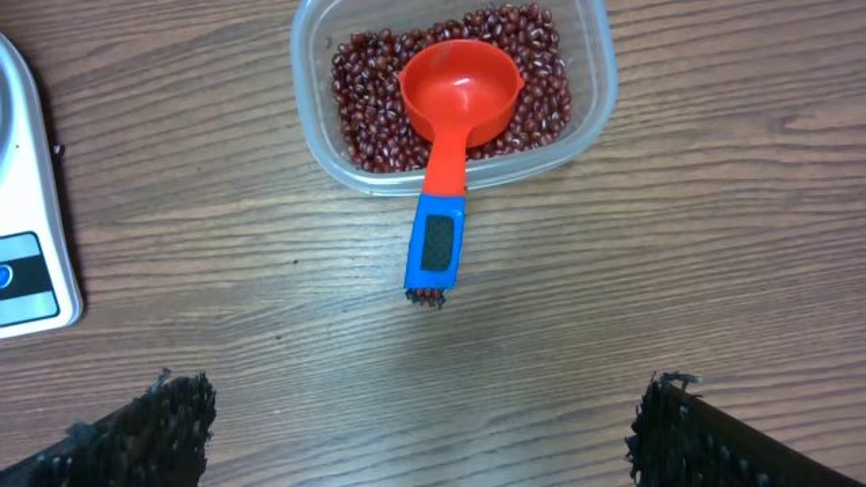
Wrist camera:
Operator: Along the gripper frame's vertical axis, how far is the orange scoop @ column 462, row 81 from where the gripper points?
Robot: up by 4.9 cm
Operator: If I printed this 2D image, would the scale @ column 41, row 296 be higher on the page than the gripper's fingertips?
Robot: yes
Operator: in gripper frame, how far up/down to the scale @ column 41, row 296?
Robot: down by 7.6 cm
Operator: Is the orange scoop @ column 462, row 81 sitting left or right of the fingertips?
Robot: right
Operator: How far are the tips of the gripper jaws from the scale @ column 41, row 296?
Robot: 30.6 cm
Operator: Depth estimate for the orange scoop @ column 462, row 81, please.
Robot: 26.4 cm
